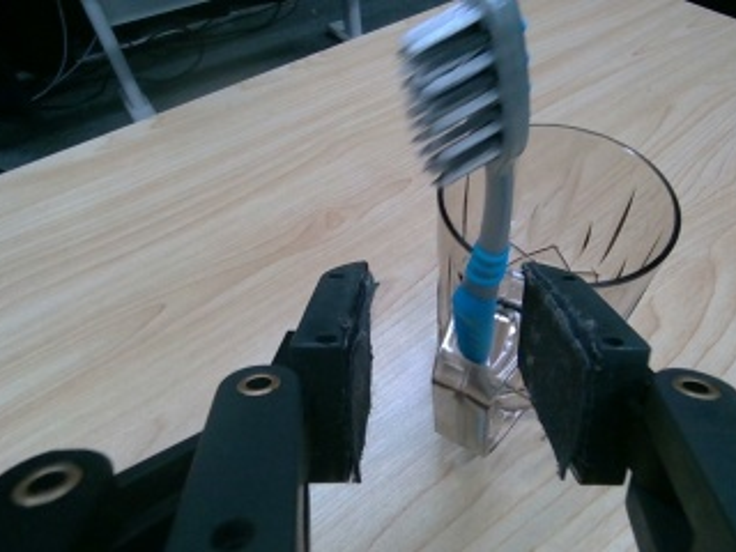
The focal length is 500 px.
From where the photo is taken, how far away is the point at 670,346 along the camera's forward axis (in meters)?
0.232

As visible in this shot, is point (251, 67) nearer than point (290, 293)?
No

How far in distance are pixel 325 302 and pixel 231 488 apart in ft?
0.135

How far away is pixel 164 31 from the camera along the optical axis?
1752 millimetres

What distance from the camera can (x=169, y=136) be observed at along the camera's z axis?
362 mm

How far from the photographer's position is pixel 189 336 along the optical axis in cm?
25.5

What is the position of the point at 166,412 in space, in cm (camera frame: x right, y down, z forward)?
(-9.1, 6.2, 23.1)

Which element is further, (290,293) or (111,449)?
(290,293)

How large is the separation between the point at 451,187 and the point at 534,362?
0.096m

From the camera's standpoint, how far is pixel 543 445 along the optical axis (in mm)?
208

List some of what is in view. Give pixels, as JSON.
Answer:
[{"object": "clear glass tumbler", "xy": [587, 231]}, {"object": "small clear block", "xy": [474, 399]}]

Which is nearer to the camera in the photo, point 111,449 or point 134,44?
point 111,449

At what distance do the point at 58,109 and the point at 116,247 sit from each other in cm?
156.3

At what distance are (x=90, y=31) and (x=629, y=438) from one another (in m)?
1.895

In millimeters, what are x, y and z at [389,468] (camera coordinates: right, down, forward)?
(9, 80, 208)

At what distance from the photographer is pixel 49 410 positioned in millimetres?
235

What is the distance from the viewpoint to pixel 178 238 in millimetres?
299

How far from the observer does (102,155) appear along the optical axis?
0.352 metres
